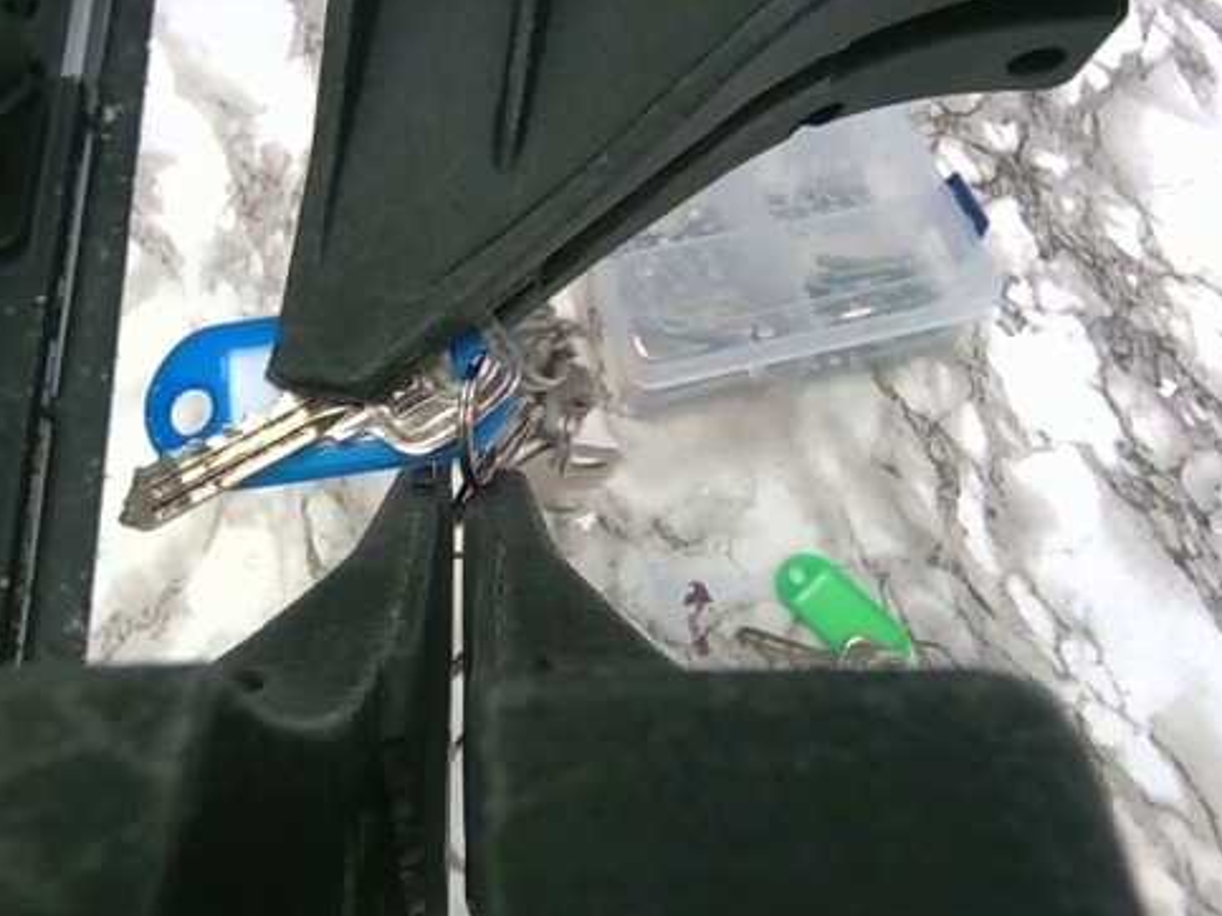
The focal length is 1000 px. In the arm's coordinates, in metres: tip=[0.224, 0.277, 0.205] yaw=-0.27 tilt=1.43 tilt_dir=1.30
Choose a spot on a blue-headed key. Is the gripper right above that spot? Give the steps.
Blue-headed key: at (228, 431)
Where the gripper would land: (474, 494)
Offset right in the image ≈ -0.029 m
Offset up in the image ≈ -0.004 m
Image right, in the arm's axes = (cos(yaw), sin(yaw)) = (cos(-0.27), sin(-0.27)) = (0.964, -0.267)
Image up, in the arm's axes = (-sin(yaw), cos(yaw)) = (0.267, 0.964)
Move = offset right × image right + offset up × image up = -0.029 × (0.964, -0.267) + (-0.004) × (0.267, 0.964) = (-0.029, 0.004) m
Target = tip + move = (0.224, 0.277) + (-0.029, 0.004) = (0.195, 0.281) m
Distance to move = √((-0.029)² + 0.004²) = 0.029 m
Lined up (within 0.02 m)? 0.029 ≥ 0.02, so no
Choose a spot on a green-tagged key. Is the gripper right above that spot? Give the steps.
Green-tagged key: at (818, 590)
Where the gripper would land: (474, 494)
Offset right in the image ≈ 0.105 m
Offset up in the image ≈ 0.049 m (measured in the arm's xy plane; from this camera angle, the point appears below the landing spot)
Image right, in the arm's axes = (cos(yaw), sin(yaw)) = (cos(-0.27), sin(-0.27)) = (0.964, -0.267)
Image up, in the arm's axes = (-sin(yaw), cos(yaw)) = (0.267, 0.964)
Move = offset right × image right + offset up × image up = 0.105 × (0.964, -0.267) + 0.049 × (0.267, 0.964) = (0.114, 0.019) m
Target = tip + move = (0.224, 0.277) + (0.114, 0.019) = (0.338, 0.296) m
Distance to move = √(0.114² + 0.019²) = 0.116 m
Lined up (within 0.02 m)? 0.116 ≥ 0.02, so no
